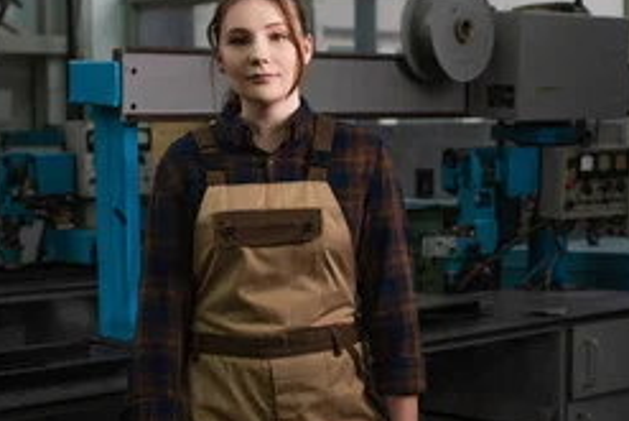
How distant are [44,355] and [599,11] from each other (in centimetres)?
250

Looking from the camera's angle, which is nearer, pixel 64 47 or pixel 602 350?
pixel 602 350

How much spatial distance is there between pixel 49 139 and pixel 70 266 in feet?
1.53

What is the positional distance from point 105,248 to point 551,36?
1196 millimetres

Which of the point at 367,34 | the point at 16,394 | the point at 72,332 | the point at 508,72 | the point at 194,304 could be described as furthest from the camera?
the point at 367,34

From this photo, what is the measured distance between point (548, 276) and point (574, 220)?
0.73 feet

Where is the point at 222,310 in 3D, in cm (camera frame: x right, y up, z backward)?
(-12, -13, -183)

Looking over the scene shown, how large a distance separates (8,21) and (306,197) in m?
4.69

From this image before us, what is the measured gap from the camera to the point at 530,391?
326cm

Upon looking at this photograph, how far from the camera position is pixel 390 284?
1.90 metres

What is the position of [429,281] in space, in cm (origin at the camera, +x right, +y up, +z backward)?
(30, -19, -369)

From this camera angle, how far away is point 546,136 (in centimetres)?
337

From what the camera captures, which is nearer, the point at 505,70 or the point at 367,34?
the point at 505,70

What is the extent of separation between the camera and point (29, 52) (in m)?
6.12

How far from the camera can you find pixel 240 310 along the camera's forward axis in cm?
182

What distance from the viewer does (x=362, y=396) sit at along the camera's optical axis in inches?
74.0

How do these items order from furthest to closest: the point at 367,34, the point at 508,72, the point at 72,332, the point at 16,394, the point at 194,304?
1. the point at 367,34
2. the point at 72,332
3. the point at 508,72
4. the point at 16,394
5. the point at 194,304

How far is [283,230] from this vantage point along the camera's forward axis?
1.80 m

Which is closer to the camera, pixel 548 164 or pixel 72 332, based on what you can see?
pixel 548 164

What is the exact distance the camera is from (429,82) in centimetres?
314

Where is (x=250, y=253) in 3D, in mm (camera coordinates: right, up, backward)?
(-81, -55, -1798)

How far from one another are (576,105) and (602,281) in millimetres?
605

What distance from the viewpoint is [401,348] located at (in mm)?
1886
